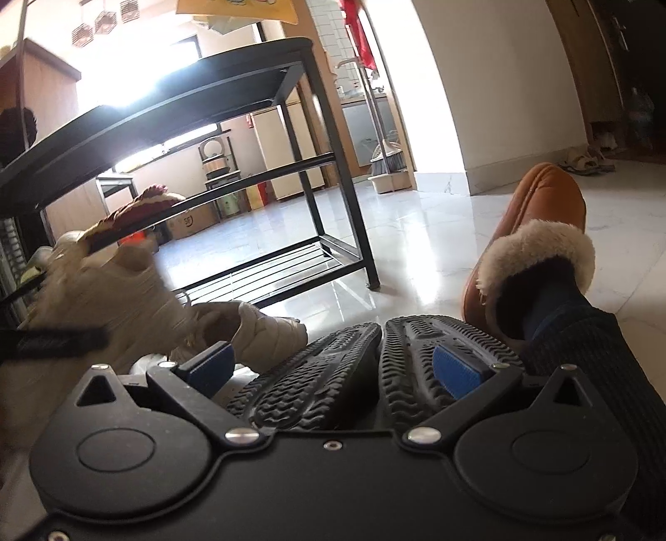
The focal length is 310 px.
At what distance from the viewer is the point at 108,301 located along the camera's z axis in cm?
19.9

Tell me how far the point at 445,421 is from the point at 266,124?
2858mm

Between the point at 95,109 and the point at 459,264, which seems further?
the point at 459,264

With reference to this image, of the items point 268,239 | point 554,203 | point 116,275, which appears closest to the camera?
point 116,275

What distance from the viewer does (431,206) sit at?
1060 mm

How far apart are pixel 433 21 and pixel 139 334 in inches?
51.13

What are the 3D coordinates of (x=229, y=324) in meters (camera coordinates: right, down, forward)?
(-0.130, 0.067, 0.372)

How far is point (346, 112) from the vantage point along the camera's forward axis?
8.501ft

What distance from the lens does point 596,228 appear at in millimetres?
518

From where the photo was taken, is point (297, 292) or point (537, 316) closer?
point (537, 316)

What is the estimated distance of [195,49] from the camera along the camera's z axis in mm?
2558

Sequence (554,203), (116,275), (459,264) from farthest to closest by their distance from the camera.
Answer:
(459,264), (554,203), (116,275)

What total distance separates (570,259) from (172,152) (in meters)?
3.407

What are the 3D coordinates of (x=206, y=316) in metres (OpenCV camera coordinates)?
(-0.162, 0.057, 0.373)

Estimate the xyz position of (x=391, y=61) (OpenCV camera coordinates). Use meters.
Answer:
(0.259, -0.937, 1.140)

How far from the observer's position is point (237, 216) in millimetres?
2846

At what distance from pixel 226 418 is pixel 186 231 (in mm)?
2890

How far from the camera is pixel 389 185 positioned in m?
1.551

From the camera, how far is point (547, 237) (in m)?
0.248

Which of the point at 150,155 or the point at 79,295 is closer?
the point at 79,295

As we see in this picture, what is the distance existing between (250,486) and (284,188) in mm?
2798

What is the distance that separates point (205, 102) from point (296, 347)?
49.3 cm

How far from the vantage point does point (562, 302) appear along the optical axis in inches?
8.59
